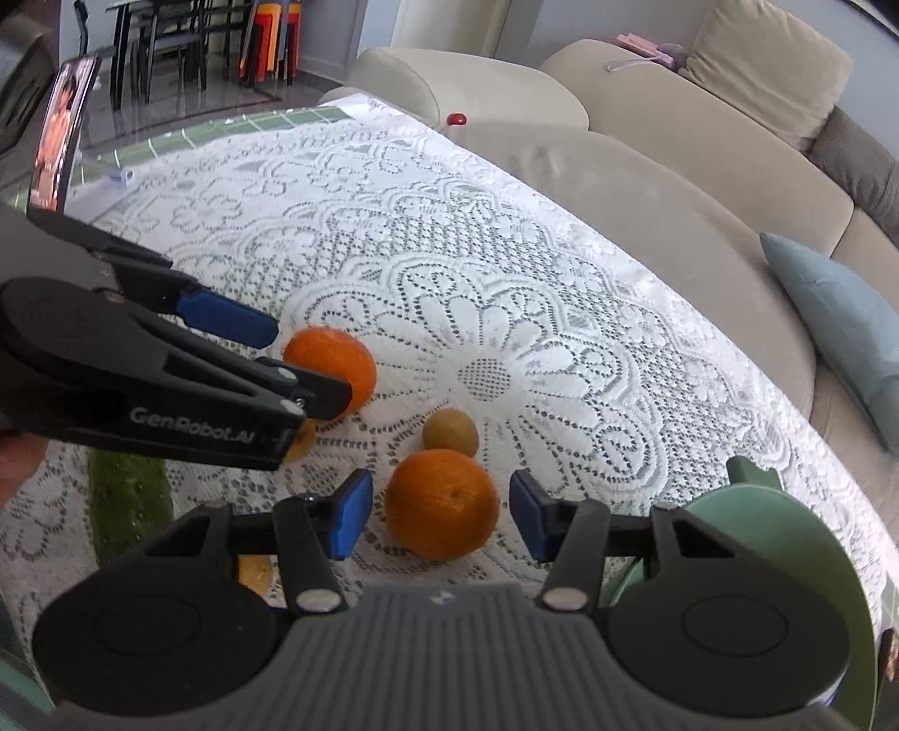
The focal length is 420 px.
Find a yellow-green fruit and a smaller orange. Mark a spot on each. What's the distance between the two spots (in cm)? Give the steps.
Yellow-green fruit: pixel (448, 427), depth ≈ 19.6 cm
Smaller orange: pixel (329, 351), depth ≈ 18.5 cm
Offset in the image plane ≈ 6.4 cm
Depth offset = 19.6 − 18.5 = 1.1 cm
Straight-line distance = √(offset in the image plane² + depth offset²) = √(6.4² + 1.1²) = 6.5 cm
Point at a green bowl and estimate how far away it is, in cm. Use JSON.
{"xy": [769, 521], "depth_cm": 13.5}
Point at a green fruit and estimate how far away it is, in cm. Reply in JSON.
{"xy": [129, 496], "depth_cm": 12.2}
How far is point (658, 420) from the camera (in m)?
0.263
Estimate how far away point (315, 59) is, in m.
1.909
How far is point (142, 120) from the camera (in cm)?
155.3
